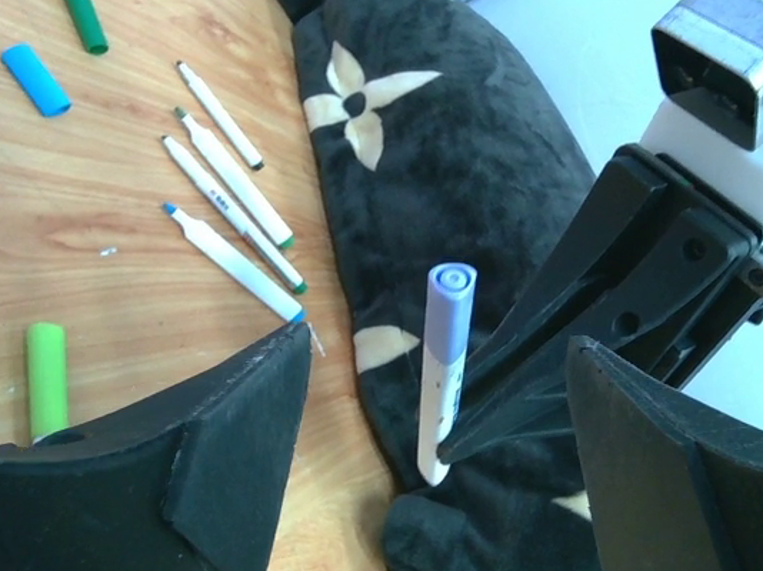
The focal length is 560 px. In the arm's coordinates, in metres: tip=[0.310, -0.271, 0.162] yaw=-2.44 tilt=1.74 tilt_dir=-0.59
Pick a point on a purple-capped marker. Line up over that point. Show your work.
Purple-capped marker: at (450, 280)
Spot straight below the gripper: (436, 344)
Offset right in the image ≈ -0.014 m (measured in the arm's xy plane; from this camera angle, the point appears right of the landing spot)
Offset up in the image ≈ 0.004 m
Image right, in the arm's axes = (cos(yaw), sin(yaw)) = (cos(-2.44), sin(-2.44)) = (-0.764, -0.645)
Image up, in the arm's axes = (-sin(yaw), cos(yaw)) = (0.645, -0.764)
Move = offset right * image right + offset up * image up = -0.014 * (-0.764, -0.645) + 0.004 * (0.645, -0.764) = (0.013, 0.006) m
New position = tip + move = (0.310, -0.271) + (0.013, 0.006) = (0.323, -0.265) m
Length of the move = sqrt(0.013^2 + 0.006^2) = 0.014 m
Lined up already (within 0.02 m)? 0.014 < 0.02, so yes
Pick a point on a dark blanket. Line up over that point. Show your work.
Dark blanket: at (450, 159)
Spot straight below the gripper: (436, 344)
Offset right in the image ≈ 0.055 m
Offset up in the image ≈ 0.320 m
Image right, in the arm's axes = (cos(yaw), sin(yaw)) = (cos(-2.44), sin(-2.44)) = (-0.764, -0.645)
Image up, in the arm's axes = (-sin(yaw), cos(yaw)) = (0.645, -0.764)
Move = offset right * image right + offset up * image up = 0.055 * (-0.764, -0.645) + 0.320 * (0.645, -0.764) = (0.164, -0.280) m
New position = tip + move = (0.310, -0.271) + (0.164, -0.280) = (0.474, -0.551) m
Length of the move = sqrt(0.164^2 + (-0.280)^2) = 0.324 m
Lined up already (within 0.02 m)? 0.324 >= 0.02, so no
